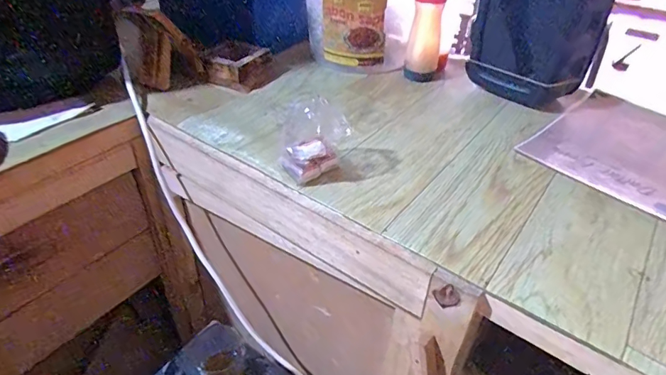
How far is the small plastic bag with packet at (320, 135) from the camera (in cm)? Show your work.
Opposite edges: (309, 98), (309, 182)
Physical size ≈ 10.7 cm
Apparent size = 182 - 98 = 84 px
Focal length ≈ 440 px
Distance = focal length × physical size / apparent size = 440 × 10.7 / 84 = 56.0 cm
